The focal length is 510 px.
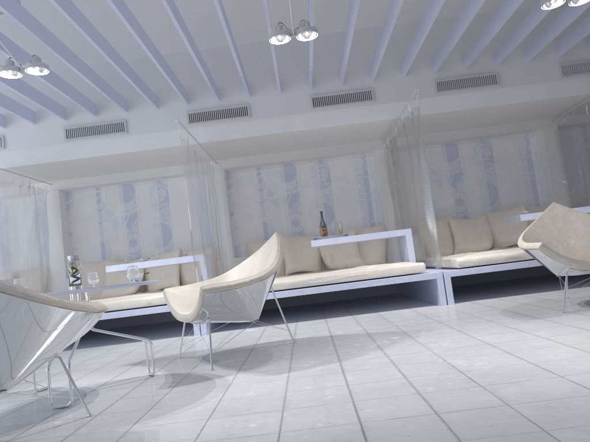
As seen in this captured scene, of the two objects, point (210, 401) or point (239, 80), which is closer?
point (210, 401)

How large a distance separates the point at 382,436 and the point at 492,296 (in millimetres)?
3652

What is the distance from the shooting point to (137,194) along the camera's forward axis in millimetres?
6918

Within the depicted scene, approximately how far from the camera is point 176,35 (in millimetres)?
5405

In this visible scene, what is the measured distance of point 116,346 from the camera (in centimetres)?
454

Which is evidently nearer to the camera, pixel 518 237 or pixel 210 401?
pixel 210 401

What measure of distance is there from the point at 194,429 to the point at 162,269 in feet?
16.1

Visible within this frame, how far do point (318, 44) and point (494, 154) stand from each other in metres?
2.85

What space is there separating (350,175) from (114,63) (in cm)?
343

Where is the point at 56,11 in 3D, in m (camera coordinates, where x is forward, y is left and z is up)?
(4.66, 2.18, 1.92)

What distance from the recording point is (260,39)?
5761 millimetres

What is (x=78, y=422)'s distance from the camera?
6.75ft

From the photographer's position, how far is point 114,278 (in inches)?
253

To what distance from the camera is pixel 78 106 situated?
5.80m

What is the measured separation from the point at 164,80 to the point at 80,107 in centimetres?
100

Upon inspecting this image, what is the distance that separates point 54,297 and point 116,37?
13.9 ft

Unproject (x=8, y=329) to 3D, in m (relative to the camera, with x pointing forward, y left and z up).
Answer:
(1.70, 0.95, -0.36)

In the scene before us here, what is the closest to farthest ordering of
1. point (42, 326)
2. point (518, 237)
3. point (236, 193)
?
point (42, 326)
point (518, 237)
point (236, 193)

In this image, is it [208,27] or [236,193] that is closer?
[208,27]

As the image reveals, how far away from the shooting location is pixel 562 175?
21.7 feet

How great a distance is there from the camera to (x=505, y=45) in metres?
5.40

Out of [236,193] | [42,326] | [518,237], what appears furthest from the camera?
[236,193]

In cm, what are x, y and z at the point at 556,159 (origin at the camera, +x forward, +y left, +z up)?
(663, -339, 80)
